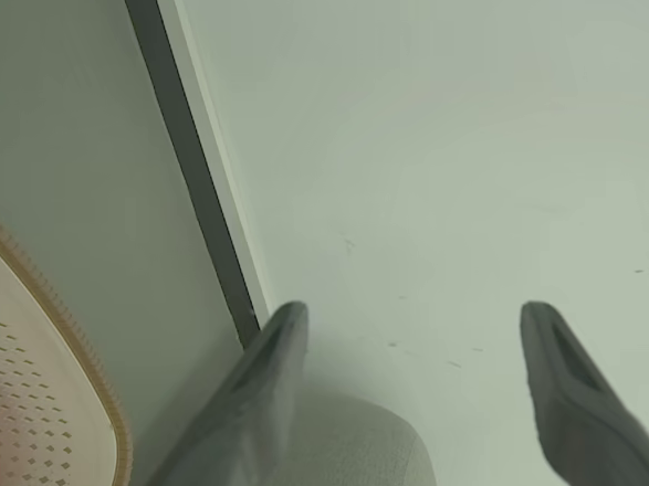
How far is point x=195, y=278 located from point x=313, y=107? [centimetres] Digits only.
32.6
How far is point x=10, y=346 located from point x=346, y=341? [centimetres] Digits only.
47.3
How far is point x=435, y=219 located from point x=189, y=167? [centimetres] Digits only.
31.9
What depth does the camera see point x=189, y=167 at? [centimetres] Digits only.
72.6
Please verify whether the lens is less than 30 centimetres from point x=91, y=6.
no
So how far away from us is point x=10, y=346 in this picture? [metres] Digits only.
0.399
